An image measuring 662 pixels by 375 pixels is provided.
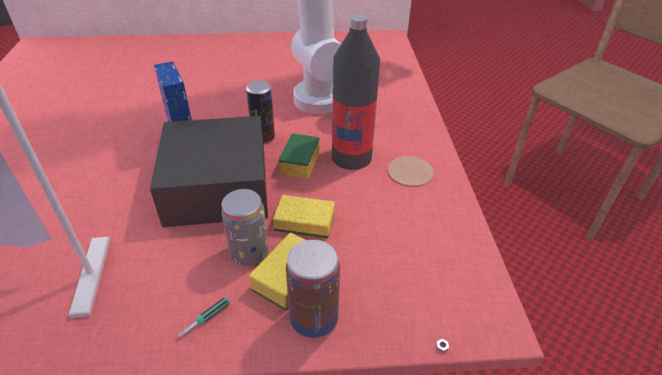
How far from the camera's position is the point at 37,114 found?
1169 millimetres

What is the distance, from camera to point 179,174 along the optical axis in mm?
859

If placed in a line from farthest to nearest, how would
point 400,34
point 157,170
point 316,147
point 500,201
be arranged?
1. point 500,201
2. point 400,34
3. point 316,147
4. point 157,170

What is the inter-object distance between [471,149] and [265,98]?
1.451 metres

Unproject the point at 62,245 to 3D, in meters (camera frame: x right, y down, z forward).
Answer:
(-0.477, 0.103, 0.860)

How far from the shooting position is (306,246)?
2.213 ft

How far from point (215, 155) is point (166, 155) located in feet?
0.300

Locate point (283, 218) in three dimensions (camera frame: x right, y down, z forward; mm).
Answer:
(-85, 55, 871)

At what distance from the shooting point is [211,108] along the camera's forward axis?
1198mm

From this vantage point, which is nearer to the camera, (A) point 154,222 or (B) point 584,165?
(A) point 154,222

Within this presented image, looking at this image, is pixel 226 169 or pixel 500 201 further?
pixel 500 201

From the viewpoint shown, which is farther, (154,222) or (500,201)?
(500,201)

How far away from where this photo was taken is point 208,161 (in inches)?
34.95

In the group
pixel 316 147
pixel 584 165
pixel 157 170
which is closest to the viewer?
pixel 157 170

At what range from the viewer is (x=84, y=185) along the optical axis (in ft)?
3.215

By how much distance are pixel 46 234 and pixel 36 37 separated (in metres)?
1.001

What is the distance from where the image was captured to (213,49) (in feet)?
4.705

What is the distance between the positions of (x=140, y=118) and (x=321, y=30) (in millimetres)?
480

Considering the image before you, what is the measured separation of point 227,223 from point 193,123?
11.94 inches

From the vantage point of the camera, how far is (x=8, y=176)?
67.4 cm

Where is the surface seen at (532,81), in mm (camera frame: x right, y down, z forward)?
(1124, -591, 2709)

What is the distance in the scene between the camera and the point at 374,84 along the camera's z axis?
909mm

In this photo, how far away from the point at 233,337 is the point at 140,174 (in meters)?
0.452
